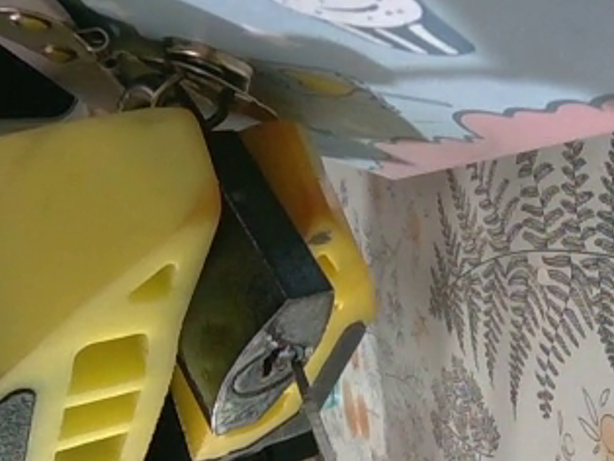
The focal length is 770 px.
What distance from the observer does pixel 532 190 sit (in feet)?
0.691

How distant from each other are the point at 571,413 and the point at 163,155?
0.150 m

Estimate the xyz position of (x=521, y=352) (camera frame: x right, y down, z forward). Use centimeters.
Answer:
(6.6, 3.7, 22.8)

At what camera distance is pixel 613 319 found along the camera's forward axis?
17.4cm

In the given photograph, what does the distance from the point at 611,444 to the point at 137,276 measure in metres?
0.139

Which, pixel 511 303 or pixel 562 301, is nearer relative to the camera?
pixel 562 301

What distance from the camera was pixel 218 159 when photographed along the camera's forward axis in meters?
0.093

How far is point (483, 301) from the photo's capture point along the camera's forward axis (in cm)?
25.3

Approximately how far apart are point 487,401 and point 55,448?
0.183 meters

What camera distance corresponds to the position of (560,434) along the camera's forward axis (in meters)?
0.206

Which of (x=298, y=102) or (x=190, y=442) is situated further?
(x=190, y=442)

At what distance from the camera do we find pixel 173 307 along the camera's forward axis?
9.7 centimetres

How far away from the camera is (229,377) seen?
0.099 metres

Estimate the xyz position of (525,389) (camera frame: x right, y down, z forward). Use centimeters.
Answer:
(6.7, 4.9, 22.7)

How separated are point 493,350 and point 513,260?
38 millimetres

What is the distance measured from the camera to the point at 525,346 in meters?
0.224

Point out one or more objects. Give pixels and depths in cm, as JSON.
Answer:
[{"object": "padlock", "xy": [247, 342], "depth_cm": 9.4}]

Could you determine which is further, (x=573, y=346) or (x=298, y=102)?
(x=573, y=346)
